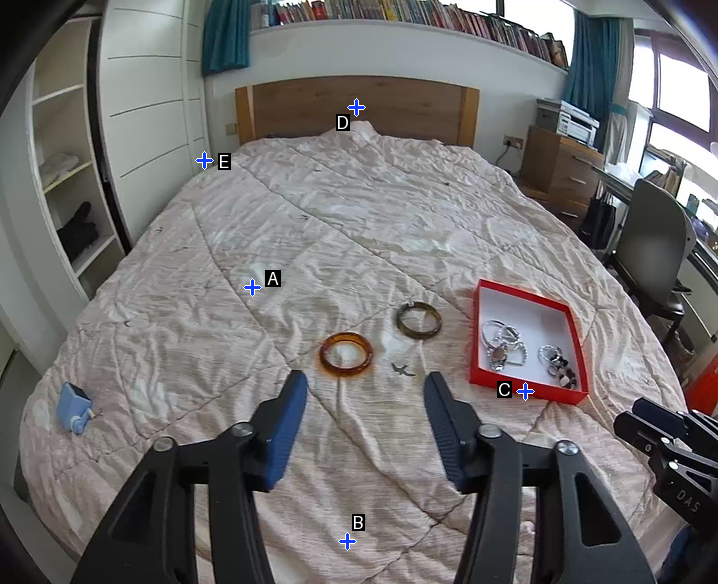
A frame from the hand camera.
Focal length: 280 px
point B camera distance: 219 mm
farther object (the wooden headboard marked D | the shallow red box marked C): the wooden headboard
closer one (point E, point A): point A
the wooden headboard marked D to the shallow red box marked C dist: 1728 mm
